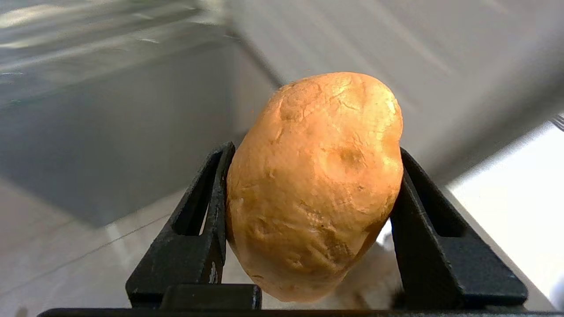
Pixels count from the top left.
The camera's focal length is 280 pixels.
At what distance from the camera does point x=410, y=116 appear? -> About 295 mm.
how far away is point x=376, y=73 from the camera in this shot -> The depth is 295 mm.
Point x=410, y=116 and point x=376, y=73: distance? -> Around 56 mm.
